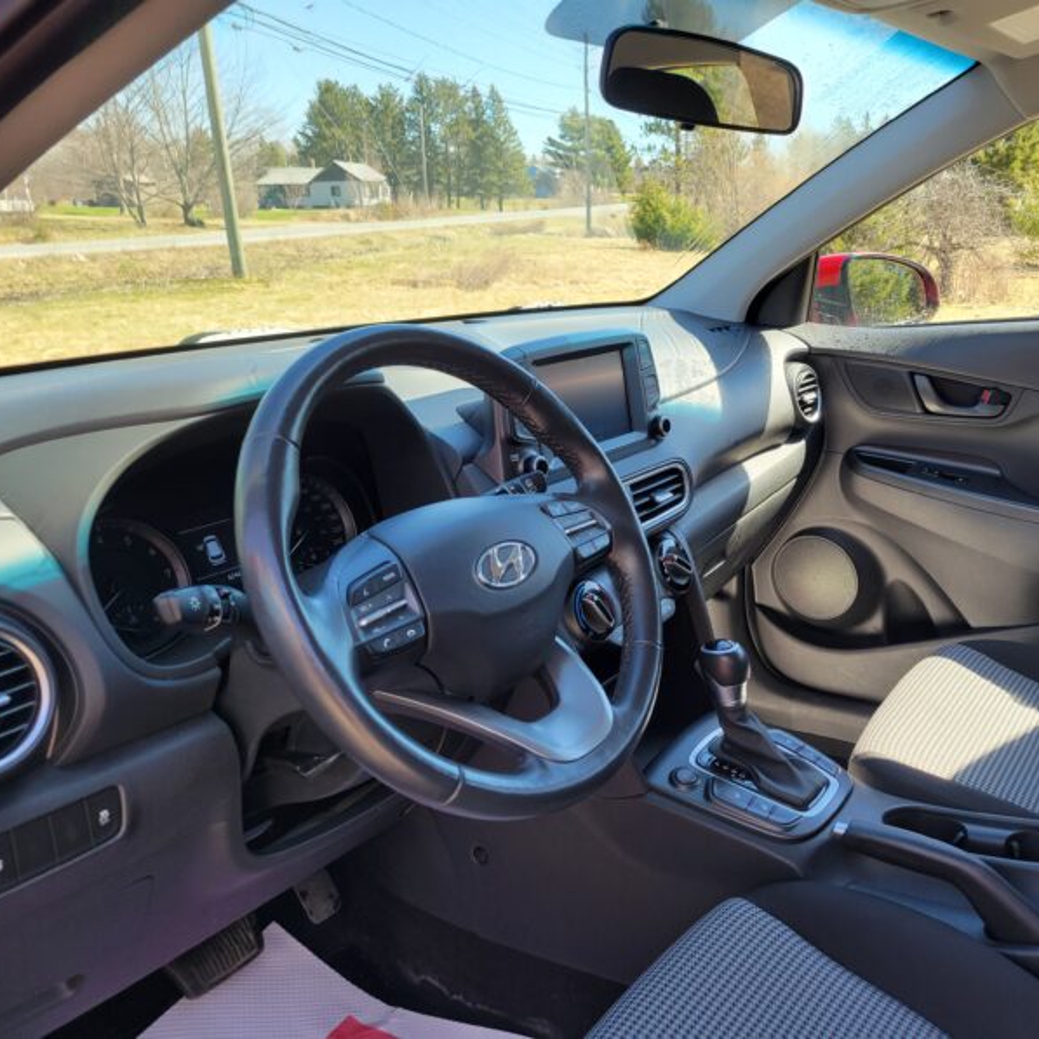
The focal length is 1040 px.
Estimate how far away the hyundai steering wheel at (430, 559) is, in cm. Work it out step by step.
Edges: (449, 332), (449, 814)
True size: about 35.6 cm
Size in pixels = 814 - 332 = 482 px
Distance = focal length * true size / size in pixels = 1040 * 35.6 / 482 = 76.8 cm
